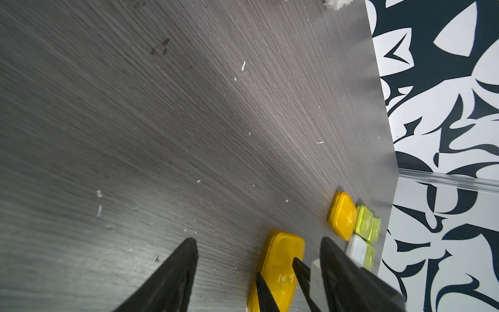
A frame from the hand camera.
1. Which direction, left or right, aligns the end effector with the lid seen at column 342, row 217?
right
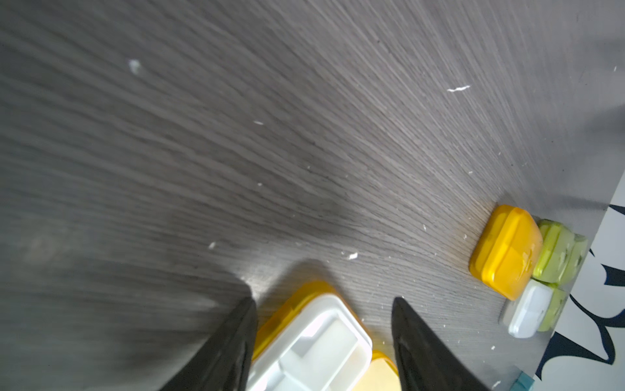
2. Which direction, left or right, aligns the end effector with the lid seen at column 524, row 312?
right
